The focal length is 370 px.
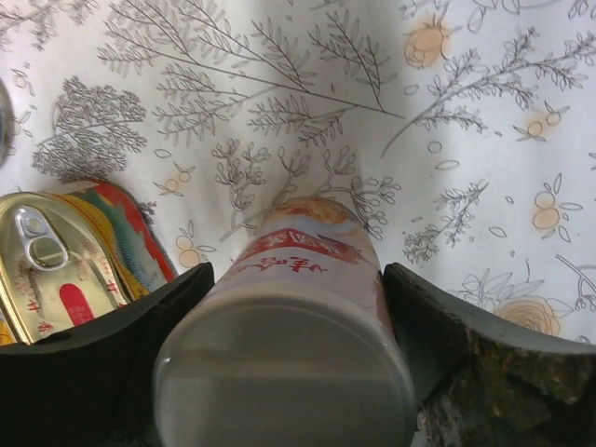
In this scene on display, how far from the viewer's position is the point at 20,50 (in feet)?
0.62

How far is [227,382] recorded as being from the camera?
0.08 meters

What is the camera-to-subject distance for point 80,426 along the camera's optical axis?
0.07 m

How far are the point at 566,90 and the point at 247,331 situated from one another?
18.5 centimetres

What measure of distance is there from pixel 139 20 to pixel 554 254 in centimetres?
24.5

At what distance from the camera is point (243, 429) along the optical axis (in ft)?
0.27

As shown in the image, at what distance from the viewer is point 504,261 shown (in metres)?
0.19

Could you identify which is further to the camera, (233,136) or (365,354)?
(233,136)

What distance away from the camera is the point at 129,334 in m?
0.08

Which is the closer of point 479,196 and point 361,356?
point 361,356

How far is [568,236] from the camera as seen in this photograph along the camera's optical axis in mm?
187

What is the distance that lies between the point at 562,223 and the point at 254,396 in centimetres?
18.3

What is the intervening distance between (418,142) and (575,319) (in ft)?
0.43

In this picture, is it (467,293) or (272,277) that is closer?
(272,277)

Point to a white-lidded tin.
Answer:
(298, 354)

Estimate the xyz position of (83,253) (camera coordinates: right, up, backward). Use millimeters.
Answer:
(-102, -12, -170)

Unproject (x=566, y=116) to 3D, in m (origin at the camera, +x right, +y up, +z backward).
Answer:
(0.127, 0.053, -0.172)

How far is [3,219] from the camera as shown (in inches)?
6.61
